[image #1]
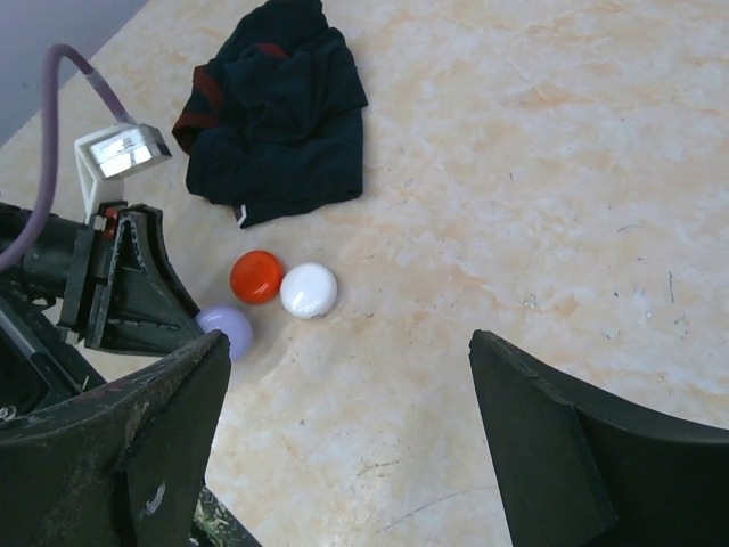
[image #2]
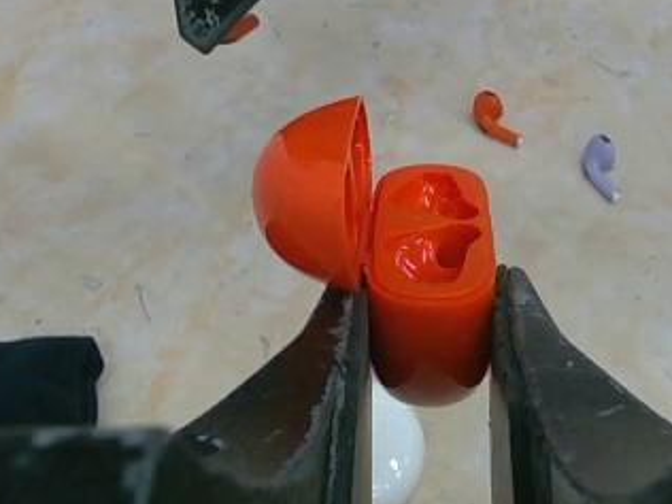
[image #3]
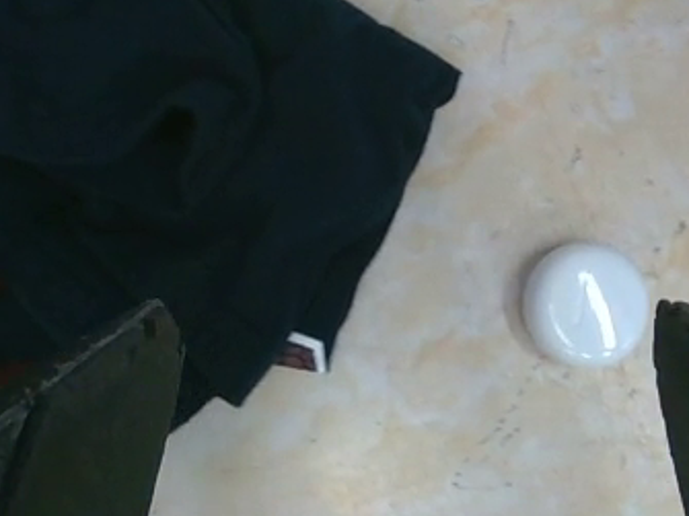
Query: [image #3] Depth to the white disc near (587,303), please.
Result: The distance between the lens and the white disc near (587,303) is 30.0 cm.
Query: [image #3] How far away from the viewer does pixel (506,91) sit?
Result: Along the camera's viewing axis, pixel (506,91) is 32.2 cm out.
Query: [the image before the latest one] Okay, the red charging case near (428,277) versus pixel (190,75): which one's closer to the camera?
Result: Of the red charging case near (428,277) and pixel (190,75), the camera is closer to the red charging case near (428,277).
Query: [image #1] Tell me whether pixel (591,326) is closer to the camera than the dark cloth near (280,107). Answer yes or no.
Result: yes
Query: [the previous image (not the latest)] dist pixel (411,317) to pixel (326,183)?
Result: The direct distance between pixel (411,317) and pixel (326,183) works out to 2.3 cm.
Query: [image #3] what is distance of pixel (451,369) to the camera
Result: Measured from the camera, pixel (451,369) is 31.6 cm away.
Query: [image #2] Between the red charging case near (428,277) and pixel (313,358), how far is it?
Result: The distance separating pixel (313,358) and the red charging case near (428,277) is roughly 3.3 cm.
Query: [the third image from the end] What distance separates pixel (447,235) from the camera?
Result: Pixel (447,235) sits 38.6 cm from the camera.
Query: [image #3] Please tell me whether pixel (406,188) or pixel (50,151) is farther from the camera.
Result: Looking at pixel (406,188) and pixel (50,151), the one further back is pixel (406,188).
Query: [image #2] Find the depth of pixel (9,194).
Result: The camera is separated from pixel (9,194) by 39.1 cm.
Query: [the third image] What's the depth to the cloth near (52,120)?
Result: The camera is separated from the cloth near (52,120) by 24.8 cm.
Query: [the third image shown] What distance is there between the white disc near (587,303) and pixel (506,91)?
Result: distance from the white disc near (587,303) to pixel (506,91) is roughly 9.2 cm
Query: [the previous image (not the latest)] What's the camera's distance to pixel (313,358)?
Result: The estimated depth of pixel (313,358) from the camera is 10.2 cm.
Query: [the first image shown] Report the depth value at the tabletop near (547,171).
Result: The tabletop near (547,171) lies at roughly 38.9 cm from the camera.
